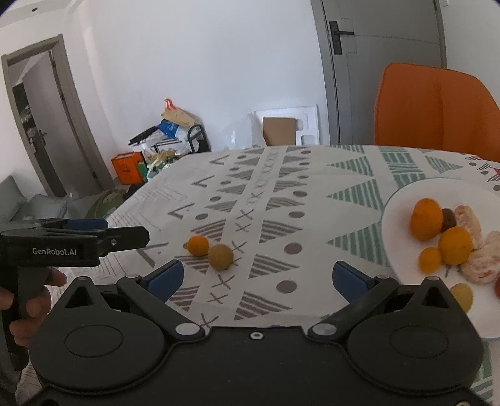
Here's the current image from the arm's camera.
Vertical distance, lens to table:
18.4 cm
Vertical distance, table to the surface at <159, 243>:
0.0 cm
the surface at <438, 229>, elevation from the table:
2.6 cm
